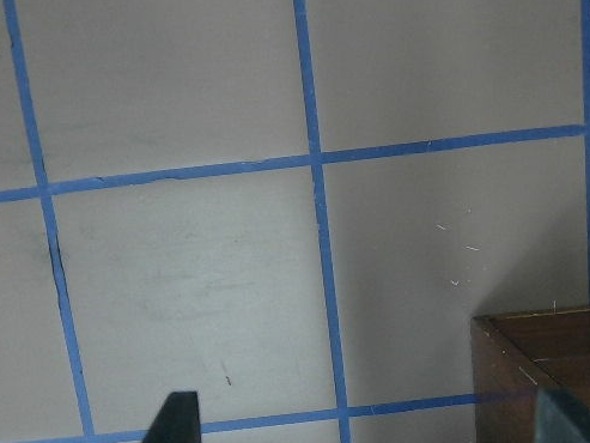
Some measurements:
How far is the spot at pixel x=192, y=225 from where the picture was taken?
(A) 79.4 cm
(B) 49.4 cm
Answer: (B)
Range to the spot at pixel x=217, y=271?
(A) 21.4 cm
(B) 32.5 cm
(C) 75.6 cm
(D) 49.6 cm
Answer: (D)
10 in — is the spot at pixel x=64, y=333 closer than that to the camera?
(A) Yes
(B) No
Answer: (B)
